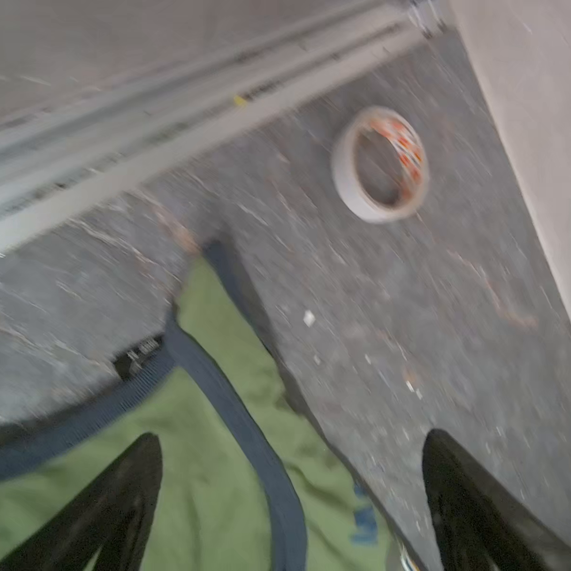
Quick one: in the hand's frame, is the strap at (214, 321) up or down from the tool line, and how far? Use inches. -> Down by 1.9 inches
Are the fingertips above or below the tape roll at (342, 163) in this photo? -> Below
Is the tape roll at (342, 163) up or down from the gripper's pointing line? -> Up
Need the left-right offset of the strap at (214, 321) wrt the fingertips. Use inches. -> Left by 2.2 inches
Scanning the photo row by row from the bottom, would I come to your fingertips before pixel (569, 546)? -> No
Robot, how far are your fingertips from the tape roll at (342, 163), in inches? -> 9.1 inches
